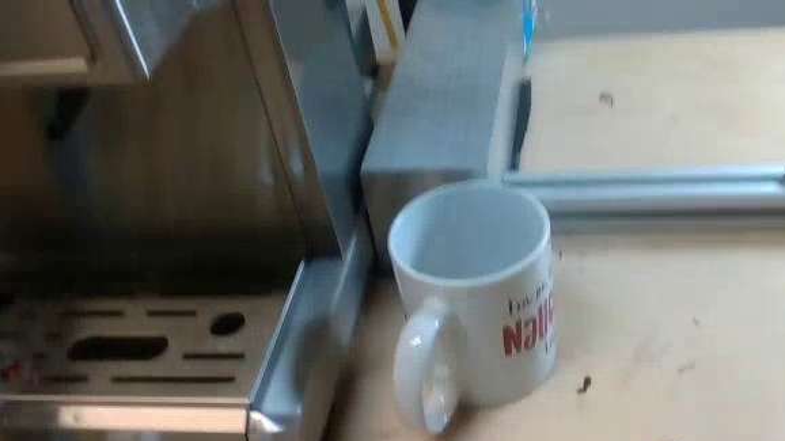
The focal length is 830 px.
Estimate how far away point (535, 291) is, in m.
0.408
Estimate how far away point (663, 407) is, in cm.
44.0
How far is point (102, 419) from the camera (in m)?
0.411
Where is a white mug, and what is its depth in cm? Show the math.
Pixel: (469, 243)
Endpoints: (467, 182), (476, 405)
Apparent size = sqrt((476 - 467)^2 + (405 - 182)^2) = 223 px
Actual size ≈ 11.9 cm
Distance from the camera = focal length * actual size / apparent size = 830 * 11.9 / 223 = 44.3 cm
